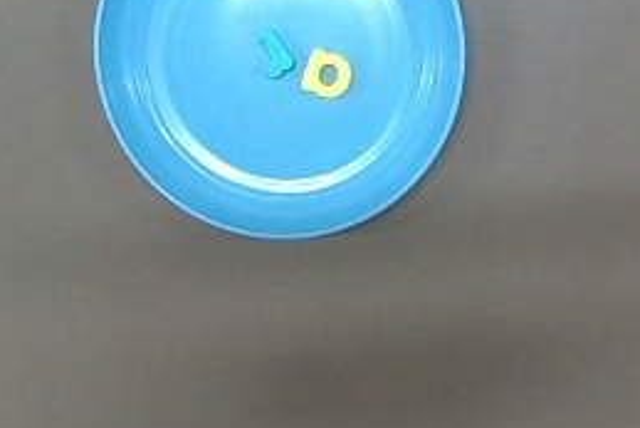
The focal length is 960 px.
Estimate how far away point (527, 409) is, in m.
0.572
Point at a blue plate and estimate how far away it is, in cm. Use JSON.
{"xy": [280, 30], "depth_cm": 52.6}
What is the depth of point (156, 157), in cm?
52.8
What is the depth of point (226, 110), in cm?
53.3
